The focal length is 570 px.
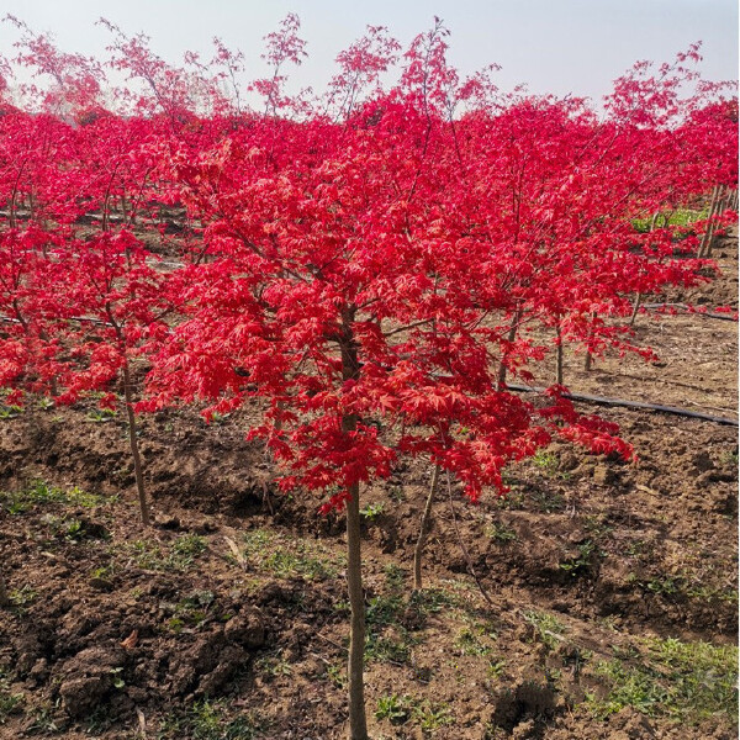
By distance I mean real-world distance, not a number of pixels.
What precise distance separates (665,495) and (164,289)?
720 centimetres

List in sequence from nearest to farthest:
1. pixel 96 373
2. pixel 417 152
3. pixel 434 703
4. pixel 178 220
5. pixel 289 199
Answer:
1. pixel 289 199
2. pixel 434 703
3. pixel 96 373
4. pixel 417 152
5. pixel 178 220

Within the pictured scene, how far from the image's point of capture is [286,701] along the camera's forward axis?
16.7 feet

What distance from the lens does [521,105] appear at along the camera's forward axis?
12.0 meters

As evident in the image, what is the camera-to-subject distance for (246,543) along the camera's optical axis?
714 cm

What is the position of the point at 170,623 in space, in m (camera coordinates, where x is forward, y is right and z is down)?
(5.56, -1.96, 2.49)

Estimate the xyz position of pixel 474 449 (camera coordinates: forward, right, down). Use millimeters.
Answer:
(4016, 740, 565)

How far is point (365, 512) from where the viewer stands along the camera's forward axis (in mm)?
7695

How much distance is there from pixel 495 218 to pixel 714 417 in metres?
5.55

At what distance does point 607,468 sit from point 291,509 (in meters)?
4.60

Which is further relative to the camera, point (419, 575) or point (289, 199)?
point (419, 575)

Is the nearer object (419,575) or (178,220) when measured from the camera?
(419,575)

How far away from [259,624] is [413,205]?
425 cm

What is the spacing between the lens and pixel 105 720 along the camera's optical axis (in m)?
4.72

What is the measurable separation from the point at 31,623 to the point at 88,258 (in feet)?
12.1

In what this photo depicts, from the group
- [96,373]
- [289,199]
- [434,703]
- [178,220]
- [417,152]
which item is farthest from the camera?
[178,220]

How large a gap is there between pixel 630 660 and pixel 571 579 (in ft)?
4.05

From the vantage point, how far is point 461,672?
5.43 metres

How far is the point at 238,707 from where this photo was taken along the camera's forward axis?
4984 mm

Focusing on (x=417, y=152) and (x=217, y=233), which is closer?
(x=217, y=233)

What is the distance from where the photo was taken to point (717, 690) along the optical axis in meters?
5.36

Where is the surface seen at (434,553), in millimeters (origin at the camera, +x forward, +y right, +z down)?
(7344, 841, 2379)

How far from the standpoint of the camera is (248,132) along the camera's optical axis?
38.1 ft
